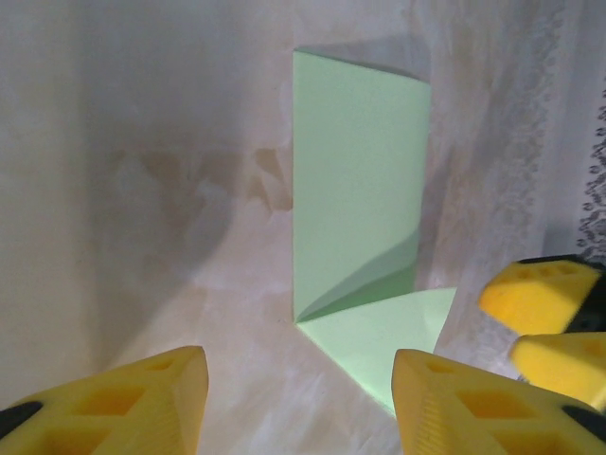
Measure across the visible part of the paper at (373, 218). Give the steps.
True span ~ 16.2 cm
Endpoints: (373, 69), (373, 395)
Span in the image = 395 - 69 = 326 px
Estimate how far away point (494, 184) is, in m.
0.32
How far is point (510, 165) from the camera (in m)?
0.35
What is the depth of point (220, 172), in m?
0.11
